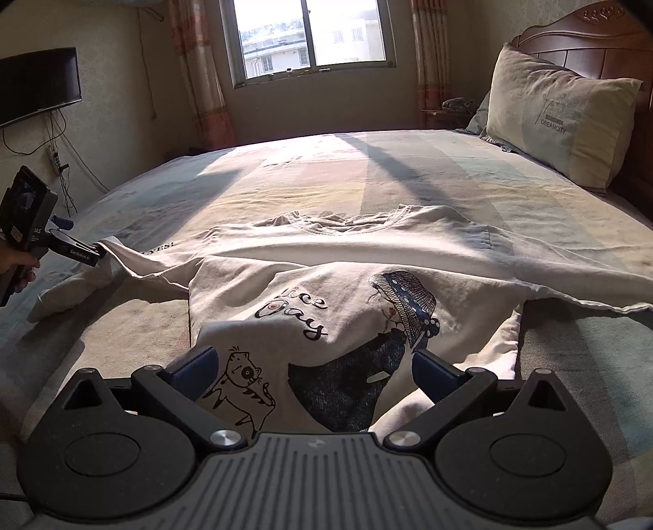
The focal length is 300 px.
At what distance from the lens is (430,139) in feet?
3.580

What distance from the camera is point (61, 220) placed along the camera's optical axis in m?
0.367

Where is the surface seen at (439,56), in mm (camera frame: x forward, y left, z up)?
(1726, -948, 1719)

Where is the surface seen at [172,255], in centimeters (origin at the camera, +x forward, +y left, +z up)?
(45.3, 23.2, 3.8)

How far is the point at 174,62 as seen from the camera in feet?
6.625

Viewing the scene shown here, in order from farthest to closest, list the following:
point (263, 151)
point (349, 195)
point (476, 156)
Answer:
1. point (263, 151)
2. point (476, 156)
3. point (349, 195)

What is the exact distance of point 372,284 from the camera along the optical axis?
24.5 centimetres

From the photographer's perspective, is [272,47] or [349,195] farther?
[272,47]

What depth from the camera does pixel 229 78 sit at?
2.195 metres

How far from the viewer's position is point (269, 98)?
89.23 inches

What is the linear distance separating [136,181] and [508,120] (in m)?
1.598

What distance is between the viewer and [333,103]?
2.217 metres

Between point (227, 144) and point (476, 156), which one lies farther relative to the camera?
point (227, 144)

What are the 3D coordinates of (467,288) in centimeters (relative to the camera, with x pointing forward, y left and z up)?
(25.6, -13.9, -0.8)

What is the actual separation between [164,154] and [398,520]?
297.0cm

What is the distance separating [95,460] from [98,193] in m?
2.310

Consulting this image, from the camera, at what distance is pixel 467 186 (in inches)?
21.69

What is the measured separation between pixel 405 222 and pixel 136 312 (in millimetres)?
393

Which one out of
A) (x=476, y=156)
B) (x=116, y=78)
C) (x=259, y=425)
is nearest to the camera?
(x=259, y=425)

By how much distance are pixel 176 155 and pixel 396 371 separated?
2899 millimetres

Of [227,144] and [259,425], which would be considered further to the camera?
[227,144]

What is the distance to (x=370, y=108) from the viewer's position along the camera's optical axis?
7.168 ft

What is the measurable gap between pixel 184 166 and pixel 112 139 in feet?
3.711
